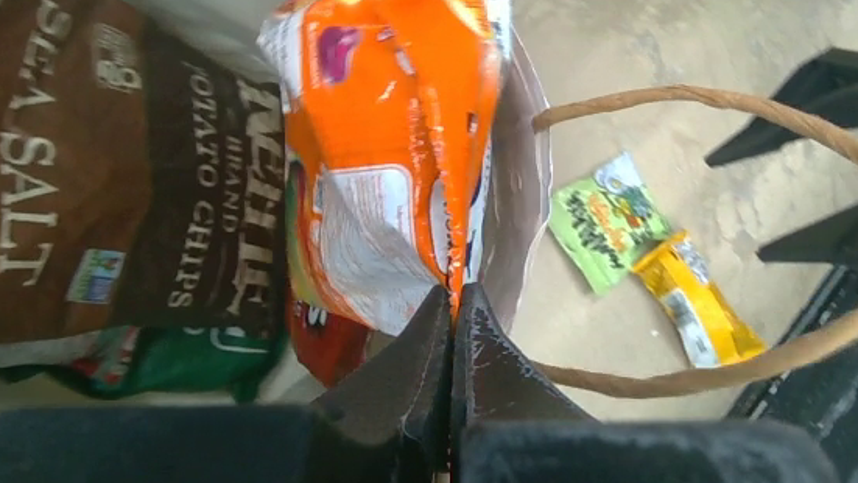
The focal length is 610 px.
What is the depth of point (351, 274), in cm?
15.8
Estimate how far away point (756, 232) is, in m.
0.558
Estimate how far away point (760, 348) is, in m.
0.512
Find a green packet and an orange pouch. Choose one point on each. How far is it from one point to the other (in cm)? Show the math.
Green packet: at (606, 220), depth ≈ 49.9 cm
Orange pouch: at (393, 63), depth ≈ 13.3 cm
Gap across the image ≈ 12.6 cm
Depth gap = 49.9 − 13.3 = 36.6 cm
Distance = √(gap across the image² + depth gap²) = √(12.6² + 36.6²) = 38.7 cm
